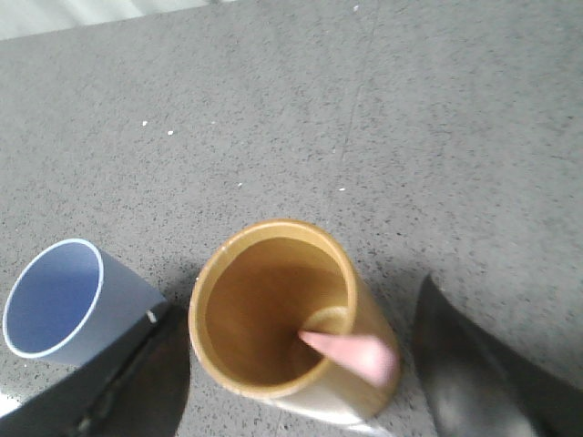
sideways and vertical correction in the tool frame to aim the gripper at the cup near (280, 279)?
left 0.4 inches / down 2.4 inches

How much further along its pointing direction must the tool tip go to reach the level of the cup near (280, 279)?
5.3 inches

